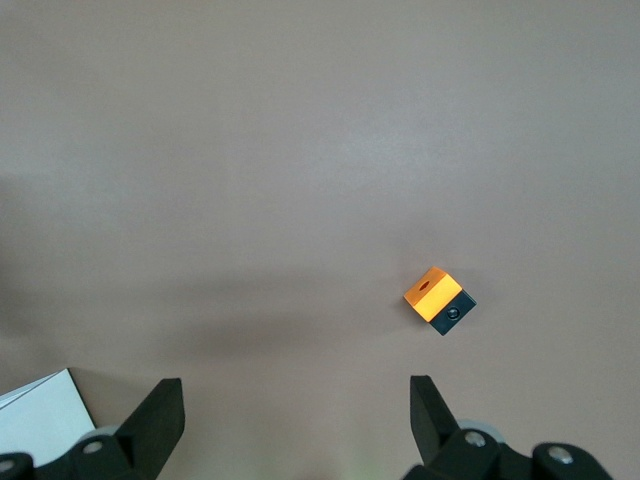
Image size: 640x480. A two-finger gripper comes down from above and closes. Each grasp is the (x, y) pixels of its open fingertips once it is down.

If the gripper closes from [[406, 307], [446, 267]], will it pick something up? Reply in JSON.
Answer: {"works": true}

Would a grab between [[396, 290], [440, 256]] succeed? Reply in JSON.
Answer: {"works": false, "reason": "misses"}

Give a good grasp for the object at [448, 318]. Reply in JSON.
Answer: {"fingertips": [[419, 320], [455, 277]]}

